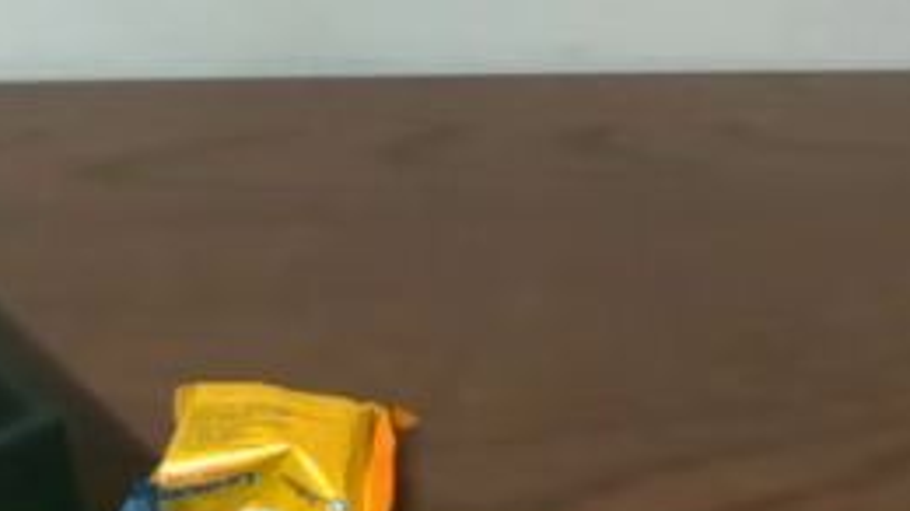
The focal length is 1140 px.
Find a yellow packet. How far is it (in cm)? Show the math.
Pixel: (271, 477)
Endpoints: (171, 450), (391, 488)
Size in pixels = √((391 − 171)² + (488 − 450)²) = 223 px
Actual size ≈ 6.1 cm
Depth = focal length × actual size ÷ size in pixels = 1140 × 6.1 ÷ 223 = 31.2 cm
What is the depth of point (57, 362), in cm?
39.4
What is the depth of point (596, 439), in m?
0.36
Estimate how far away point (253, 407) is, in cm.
32.3
